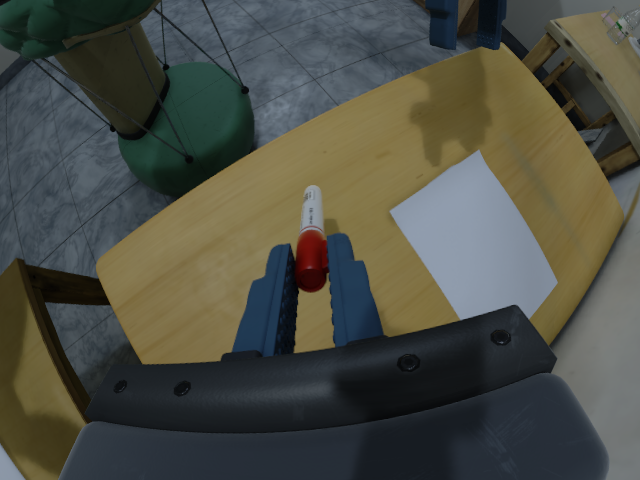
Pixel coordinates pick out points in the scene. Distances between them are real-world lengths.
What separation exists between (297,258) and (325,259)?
0.049 feet

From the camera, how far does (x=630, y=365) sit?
7.18 inches

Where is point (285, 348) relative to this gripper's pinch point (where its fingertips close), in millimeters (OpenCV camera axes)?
(-8, 28, -57)

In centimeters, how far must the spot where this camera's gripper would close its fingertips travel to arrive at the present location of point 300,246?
0.8

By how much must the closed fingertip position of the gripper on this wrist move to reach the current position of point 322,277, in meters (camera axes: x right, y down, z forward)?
(0.005, 0.009, -0.016)

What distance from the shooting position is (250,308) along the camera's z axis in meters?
0.105

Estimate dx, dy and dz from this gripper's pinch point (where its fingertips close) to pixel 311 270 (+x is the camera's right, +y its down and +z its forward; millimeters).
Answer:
(0, 6, -17)

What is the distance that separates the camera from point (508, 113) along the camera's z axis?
403 mm

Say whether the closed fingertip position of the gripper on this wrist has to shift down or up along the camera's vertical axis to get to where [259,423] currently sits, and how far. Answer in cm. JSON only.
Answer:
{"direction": "down", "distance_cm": 2.6}

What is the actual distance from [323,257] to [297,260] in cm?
1.3

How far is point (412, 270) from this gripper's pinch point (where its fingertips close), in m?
0.214

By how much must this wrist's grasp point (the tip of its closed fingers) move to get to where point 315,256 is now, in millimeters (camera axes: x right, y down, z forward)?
(2, 0, -10)

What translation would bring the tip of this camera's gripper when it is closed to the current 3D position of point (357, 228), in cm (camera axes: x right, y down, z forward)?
(4.6, -2.1, 18.7)

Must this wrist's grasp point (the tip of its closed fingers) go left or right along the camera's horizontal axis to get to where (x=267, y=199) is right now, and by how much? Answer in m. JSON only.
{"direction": "left", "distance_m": 0.055}

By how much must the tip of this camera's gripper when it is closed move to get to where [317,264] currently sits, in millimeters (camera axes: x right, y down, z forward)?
(3, 3, -15)

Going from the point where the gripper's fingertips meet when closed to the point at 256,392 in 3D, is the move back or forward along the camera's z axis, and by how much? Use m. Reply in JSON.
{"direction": "back", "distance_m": 0.096}

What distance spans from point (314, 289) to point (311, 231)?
0.039m

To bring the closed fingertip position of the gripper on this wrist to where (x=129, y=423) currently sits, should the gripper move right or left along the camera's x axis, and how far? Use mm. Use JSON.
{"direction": "left", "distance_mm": 40}

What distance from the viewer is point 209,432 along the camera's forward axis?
5.0 cm

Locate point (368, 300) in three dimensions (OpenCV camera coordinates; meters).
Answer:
(0.016, 0.019, 0.096)
